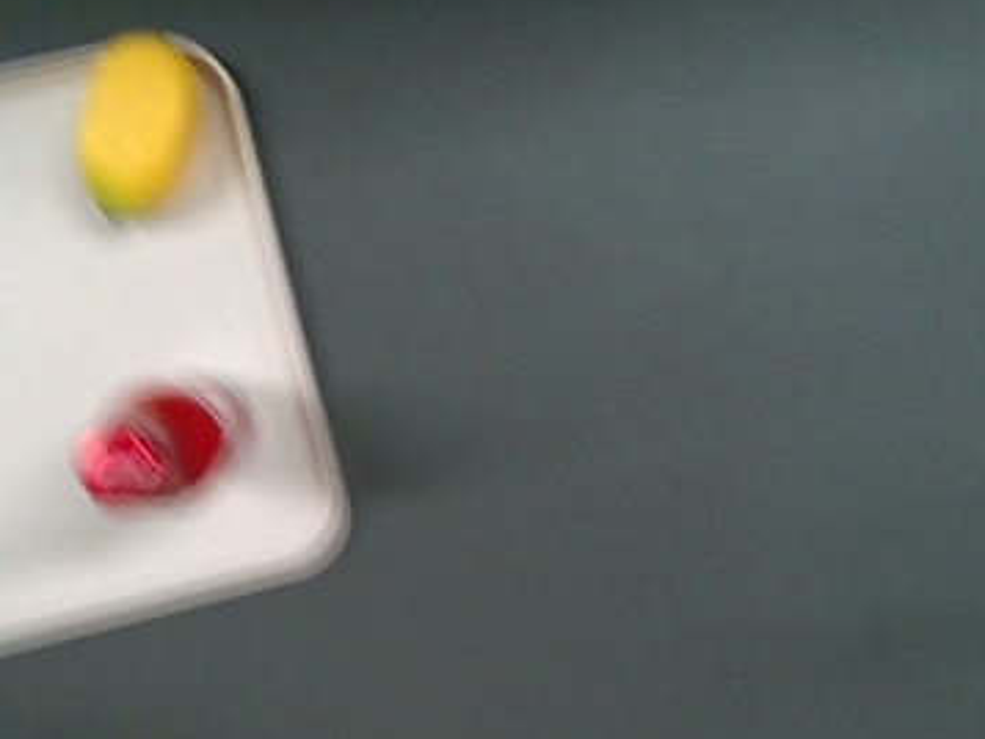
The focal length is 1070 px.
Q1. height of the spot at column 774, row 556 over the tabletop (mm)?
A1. About 0 mm

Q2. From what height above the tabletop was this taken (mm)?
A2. About 561 mm

